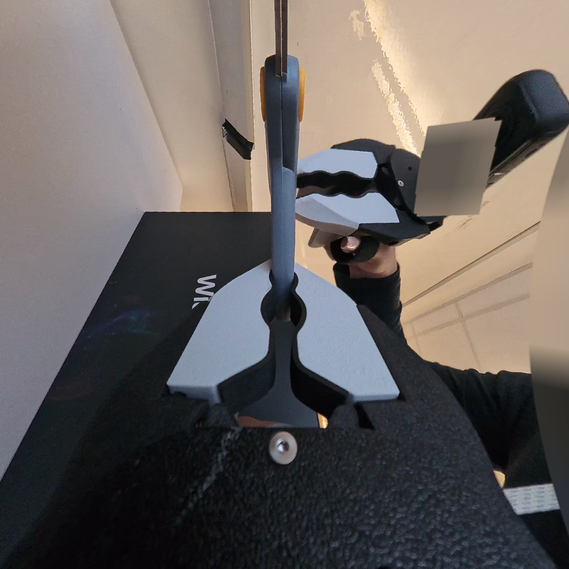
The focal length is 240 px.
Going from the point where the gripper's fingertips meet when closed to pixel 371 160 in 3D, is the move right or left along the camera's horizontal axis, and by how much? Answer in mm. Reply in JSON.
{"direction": "right", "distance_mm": 72}

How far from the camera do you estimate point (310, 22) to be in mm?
391

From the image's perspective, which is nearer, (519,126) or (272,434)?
(272,434)

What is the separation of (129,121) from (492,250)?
59.06 inches

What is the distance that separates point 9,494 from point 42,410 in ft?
0.196

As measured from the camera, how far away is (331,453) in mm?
48

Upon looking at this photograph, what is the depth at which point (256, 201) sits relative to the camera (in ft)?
2.460

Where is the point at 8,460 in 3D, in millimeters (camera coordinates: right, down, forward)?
(-226, 144, 196)

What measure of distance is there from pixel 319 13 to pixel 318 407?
0.564 m

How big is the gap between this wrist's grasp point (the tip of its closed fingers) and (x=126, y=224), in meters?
0.353

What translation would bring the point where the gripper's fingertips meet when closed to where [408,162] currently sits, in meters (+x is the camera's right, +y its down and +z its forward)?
(0.109, -0.095, 0.064)

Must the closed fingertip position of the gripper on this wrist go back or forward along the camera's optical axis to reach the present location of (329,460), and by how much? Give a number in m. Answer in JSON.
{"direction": "back", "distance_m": 0.096}

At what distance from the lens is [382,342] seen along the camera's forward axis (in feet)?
0.260

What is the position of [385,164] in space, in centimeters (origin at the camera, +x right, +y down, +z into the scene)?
(8.6, -10.2, 20.3)

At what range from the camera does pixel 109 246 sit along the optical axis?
333 mm

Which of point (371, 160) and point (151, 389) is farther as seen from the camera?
point (371, 160)

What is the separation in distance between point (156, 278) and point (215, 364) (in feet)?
1.035

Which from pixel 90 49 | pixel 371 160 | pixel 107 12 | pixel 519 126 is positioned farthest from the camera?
pixel 107 12

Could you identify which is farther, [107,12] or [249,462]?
[107,12]

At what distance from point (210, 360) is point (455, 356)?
2344mm

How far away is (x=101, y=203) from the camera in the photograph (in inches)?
12.60

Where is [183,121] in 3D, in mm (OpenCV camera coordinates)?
(-217, -352, 516)

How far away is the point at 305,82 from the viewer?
46.4 centimetres

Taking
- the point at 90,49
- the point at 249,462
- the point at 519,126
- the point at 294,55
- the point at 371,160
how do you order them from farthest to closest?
the point at 294,55 > the point at 90,49 > the point at 371,160 > the point at 519,126 > the point at 249,462

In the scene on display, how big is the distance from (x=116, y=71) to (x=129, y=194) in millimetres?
178

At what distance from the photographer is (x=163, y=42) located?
0.399m

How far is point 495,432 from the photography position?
11.96 inches
